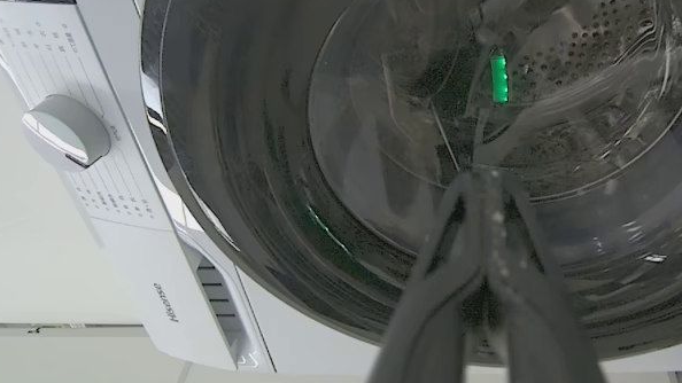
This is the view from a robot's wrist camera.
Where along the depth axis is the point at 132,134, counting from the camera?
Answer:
around 474 mm
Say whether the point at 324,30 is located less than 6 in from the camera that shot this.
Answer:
no
